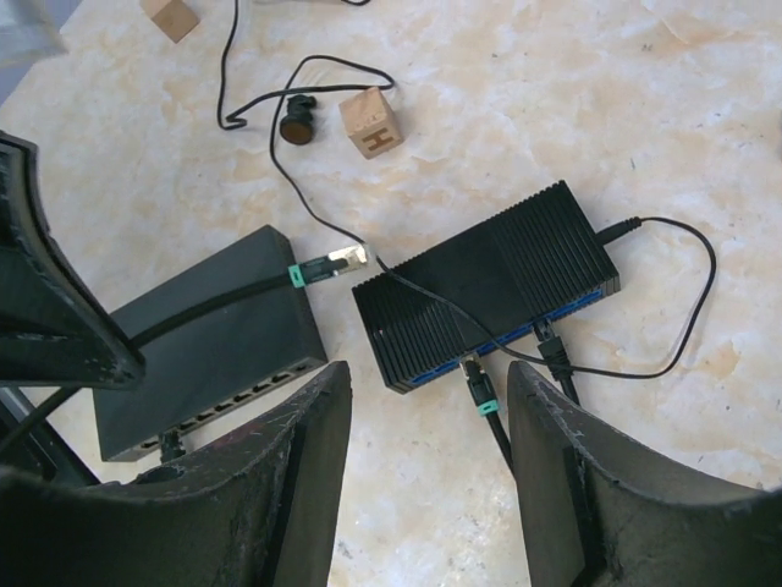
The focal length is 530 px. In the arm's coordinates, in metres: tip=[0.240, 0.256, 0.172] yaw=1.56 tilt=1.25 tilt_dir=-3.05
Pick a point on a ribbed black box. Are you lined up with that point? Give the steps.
Ribbed black box: at (524, 268)
Spot straight below the gripper: (518, 432)
Offset right in the image ≈ 0.012 m
Offset up in the image ≈ 0.084 m
Image right, in the arm's axes = (cos(yaw), sin(yaw)) = (cos(1.56), sin(1.56)) = (0.011, 1.000)
Image up, in the arm's axes = (-sin(yaw), cos(yaw)) = (-1.000, 0.011)
Move = offset right × image right + offset up × image up = 0.012 × (0.011, 1.000) + 0.084 × (-1.000, 0.011) = (-0.084, 0.013) m
Goal = tip + move = (0.240, 0.256) + (-0.084, 0.013) = (0.156, 0.269) m
Distance to move = √((-0.084)² + 0.013²) = 0.085 m
Lined up (within 0.02 m)? 0.085 ≥ 0.02, so no
